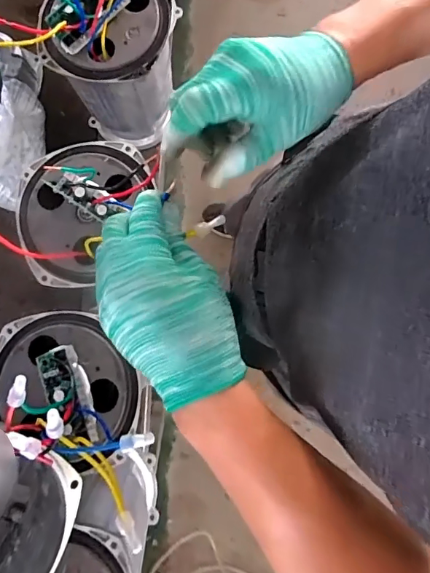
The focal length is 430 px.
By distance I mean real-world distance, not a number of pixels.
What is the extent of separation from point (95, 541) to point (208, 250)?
412 millimetres

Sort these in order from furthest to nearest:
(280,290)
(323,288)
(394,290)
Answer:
(280,290) > (323,288) > (394,290)

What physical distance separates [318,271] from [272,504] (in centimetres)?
15.0

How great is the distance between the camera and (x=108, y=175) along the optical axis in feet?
1.244

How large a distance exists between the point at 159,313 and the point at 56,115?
480mm

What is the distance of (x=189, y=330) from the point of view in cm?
28.1

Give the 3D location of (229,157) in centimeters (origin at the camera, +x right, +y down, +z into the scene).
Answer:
(0.7, -9.3, 28.7)

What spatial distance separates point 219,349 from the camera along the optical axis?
0.292 meters

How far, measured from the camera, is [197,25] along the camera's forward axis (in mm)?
1454

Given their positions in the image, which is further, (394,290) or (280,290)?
(280,290)

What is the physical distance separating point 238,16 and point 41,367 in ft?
5.266

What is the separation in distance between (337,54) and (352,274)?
15.5cm

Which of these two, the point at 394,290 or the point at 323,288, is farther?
the point at 323,288

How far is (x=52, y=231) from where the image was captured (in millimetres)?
376

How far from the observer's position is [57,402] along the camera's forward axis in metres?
0.344

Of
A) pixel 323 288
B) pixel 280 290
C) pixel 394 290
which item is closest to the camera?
pixel 394 290

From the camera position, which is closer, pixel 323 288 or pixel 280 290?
pixel 323 288

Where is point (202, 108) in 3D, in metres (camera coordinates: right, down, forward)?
(-0.009, -0.118, 0.259)

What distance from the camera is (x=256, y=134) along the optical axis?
0.288 m

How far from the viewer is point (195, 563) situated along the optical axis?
1.482 meters

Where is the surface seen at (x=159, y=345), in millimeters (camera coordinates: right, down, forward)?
(-39, 32, 286)

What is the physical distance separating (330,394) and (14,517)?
27.9 centimetres

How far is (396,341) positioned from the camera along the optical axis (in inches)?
9.83
